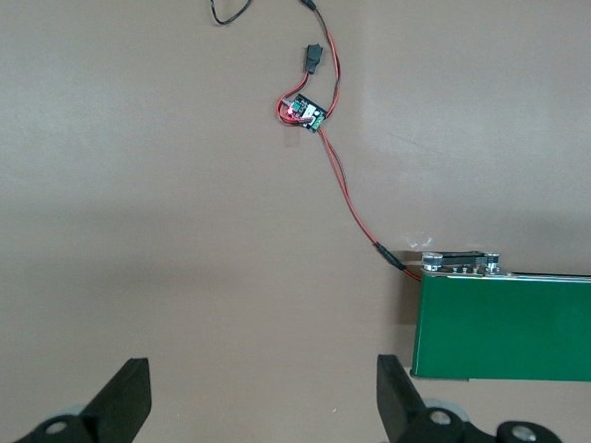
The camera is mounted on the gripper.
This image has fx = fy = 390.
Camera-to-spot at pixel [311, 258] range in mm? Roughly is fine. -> 583 millimeters.
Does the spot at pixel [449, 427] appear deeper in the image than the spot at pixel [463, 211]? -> No.
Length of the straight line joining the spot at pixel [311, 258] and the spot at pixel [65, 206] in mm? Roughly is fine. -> 369 millimeters.
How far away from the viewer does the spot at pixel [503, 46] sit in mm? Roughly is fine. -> 549 millimeters.
